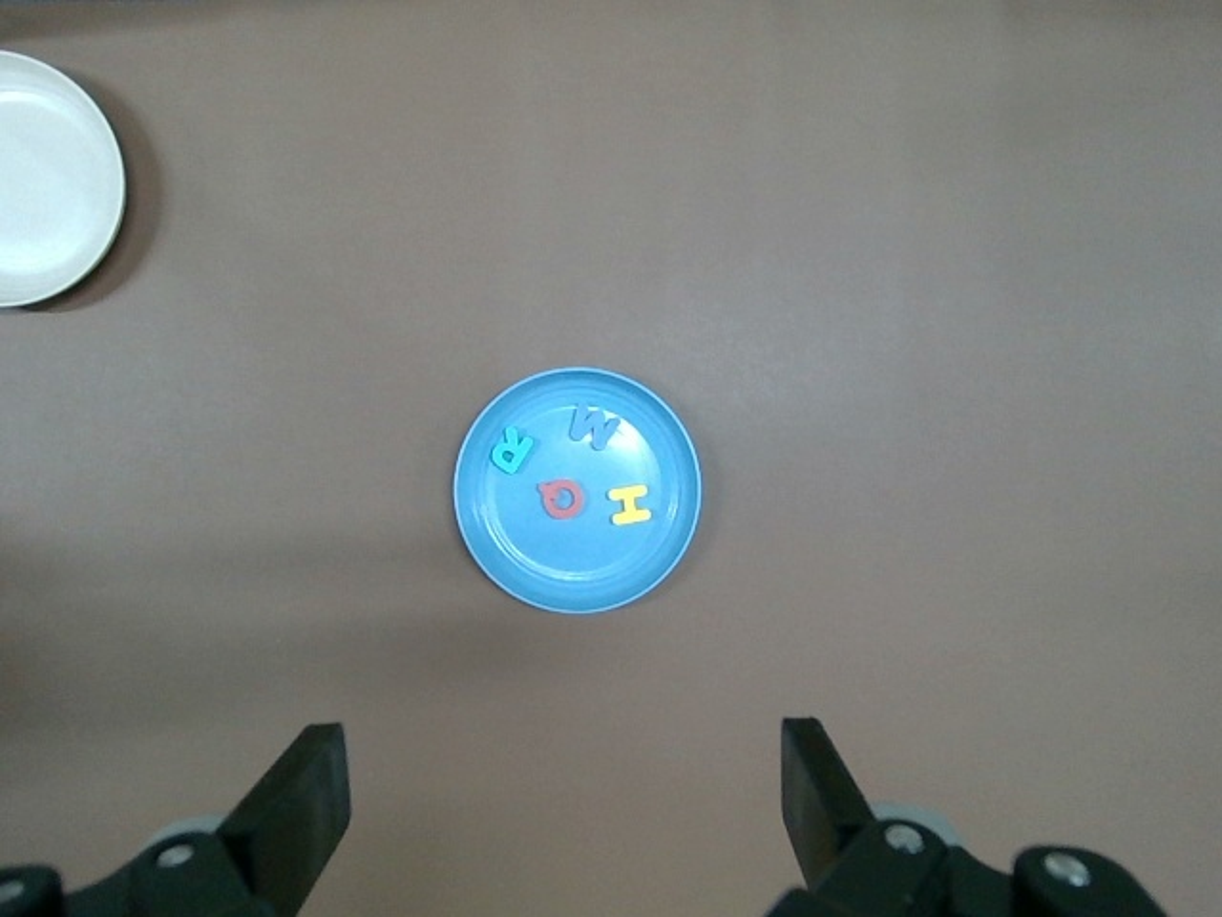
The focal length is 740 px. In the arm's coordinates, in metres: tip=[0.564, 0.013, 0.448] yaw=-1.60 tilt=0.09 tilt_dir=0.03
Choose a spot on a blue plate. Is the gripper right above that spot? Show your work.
Blue plate: at (579, 469)
Where the gripper would land: (600, 519)
Gap right in the picture ≈ -0.017 m
Gap up in the picture ≈ 0.042 m
Picture right, in the arm's axes = (cos(yaw), sin(yaw)) = (cos(-1.60), sin(-1.60)) = (-0.029, -1.000)
Picture up, in the arm's axes = (-sin(yaw), cos(yaw)) = (1.000, -0.029)
Move = gap right · picture right + gap up · picture up = -0.017 · (-0.029, -1.000) + 0.042 · (1.000, -0.029) = (0.042, 0.016) m
Target = tip + move = (0.564, 0.013) + (0.042, 0.016) = (0.606, 0.029) m
Length of the move = √(0.042² + 0.016²) = 0.045 m
Lined up (within 0.02 m)? 0.045 ≥ 0.02, so no
